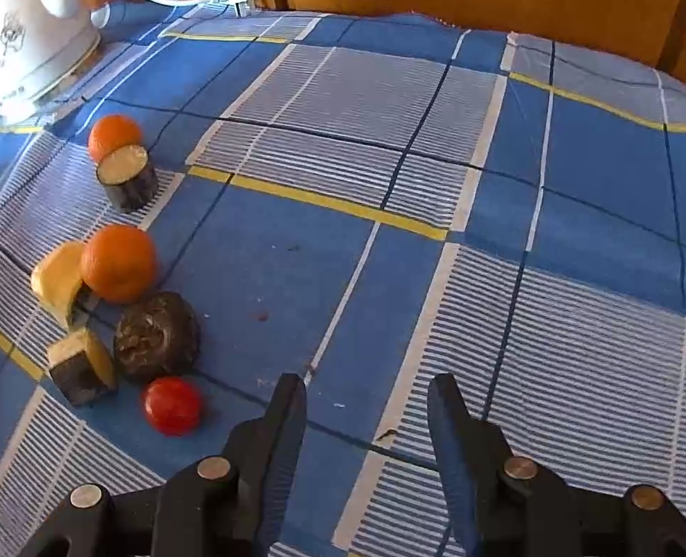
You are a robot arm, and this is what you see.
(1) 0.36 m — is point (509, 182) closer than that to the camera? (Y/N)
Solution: Y.
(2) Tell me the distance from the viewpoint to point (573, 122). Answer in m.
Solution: 0.244 m.
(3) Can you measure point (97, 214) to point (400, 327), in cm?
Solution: 20.5 cm.
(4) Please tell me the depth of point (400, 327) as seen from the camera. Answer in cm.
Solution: 19.1 cm.
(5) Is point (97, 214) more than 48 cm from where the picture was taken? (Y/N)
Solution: N.
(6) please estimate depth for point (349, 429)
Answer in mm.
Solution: 170 mm.
